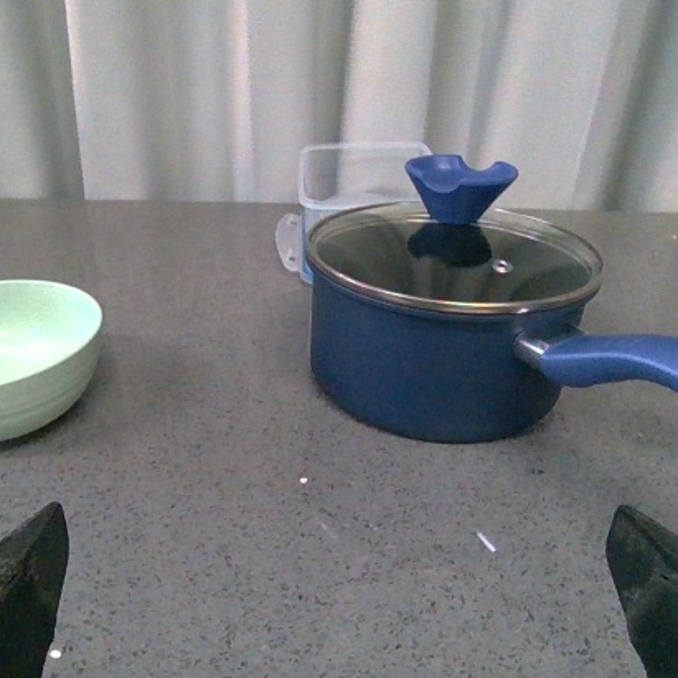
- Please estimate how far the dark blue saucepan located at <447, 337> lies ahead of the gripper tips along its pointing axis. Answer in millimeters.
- around 221 mm
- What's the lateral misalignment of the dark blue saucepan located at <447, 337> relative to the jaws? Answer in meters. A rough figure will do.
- right 0.08 m
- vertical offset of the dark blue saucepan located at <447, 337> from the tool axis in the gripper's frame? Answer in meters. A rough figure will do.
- down 0.08 m
